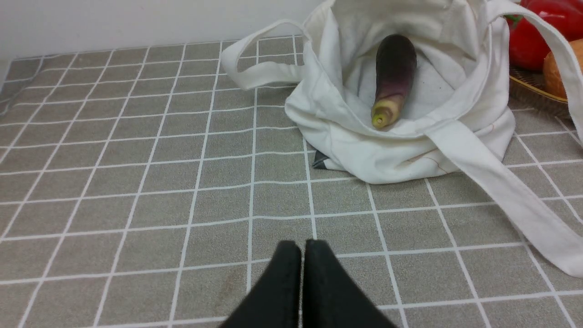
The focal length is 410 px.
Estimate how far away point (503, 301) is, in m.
0.251
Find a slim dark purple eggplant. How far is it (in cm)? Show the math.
Location: (395, 53)
Opposite edges: (376, 80), (412, 83)
Size in the image = sqrt((412 - 376)^2 + (83 - 80)^2) = 36 px
Real size: about 3.3 cm
Distance = focal length * real size / size in the image = 410 * 3.3 / 36 = 37.6 cm
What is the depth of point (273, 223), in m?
0.302
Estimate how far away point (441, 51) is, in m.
0.412
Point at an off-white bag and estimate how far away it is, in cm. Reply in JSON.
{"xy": [448, 137], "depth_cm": 27.9}
